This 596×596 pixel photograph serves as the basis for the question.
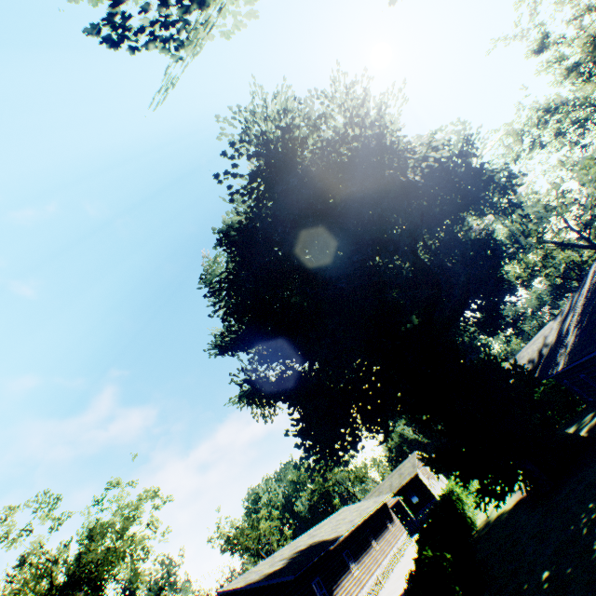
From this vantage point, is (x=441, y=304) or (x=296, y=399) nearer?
(x=296, y=399)

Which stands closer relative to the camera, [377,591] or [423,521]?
[377,591]

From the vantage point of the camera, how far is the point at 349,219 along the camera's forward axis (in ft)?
55.3

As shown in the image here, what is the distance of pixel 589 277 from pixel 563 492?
10.4m

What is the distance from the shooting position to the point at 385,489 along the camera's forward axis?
146 ft

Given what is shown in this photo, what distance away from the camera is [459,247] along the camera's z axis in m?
21.4

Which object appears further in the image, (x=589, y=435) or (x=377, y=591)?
(x=377, y=591)

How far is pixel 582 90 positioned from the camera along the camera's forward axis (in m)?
26.2

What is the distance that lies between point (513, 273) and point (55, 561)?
230ft

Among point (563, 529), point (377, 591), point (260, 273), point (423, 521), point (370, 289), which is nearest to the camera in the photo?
point (563, 529)

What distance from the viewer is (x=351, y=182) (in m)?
12.0

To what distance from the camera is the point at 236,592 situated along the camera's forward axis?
20.8 metres

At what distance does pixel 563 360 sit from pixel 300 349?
16119 millimetres

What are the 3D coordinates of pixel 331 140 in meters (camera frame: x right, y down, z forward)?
(1.75, -8.12, 15.34)

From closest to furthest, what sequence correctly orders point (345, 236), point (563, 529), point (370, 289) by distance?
point (563, 529), point (345, 236), point (370, 289)

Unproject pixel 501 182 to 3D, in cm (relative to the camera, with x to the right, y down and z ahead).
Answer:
(1374, -777, 2012)

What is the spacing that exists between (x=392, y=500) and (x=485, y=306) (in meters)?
28.1

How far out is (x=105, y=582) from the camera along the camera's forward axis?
81.8ft

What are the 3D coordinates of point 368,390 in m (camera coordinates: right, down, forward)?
(5.00, 6.59, 21.19)

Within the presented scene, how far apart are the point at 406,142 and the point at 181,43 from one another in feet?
36.0

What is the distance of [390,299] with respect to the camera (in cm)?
1870

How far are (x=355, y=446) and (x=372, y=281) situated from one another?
12000 mm

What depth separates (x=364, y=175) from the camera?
41.2ft
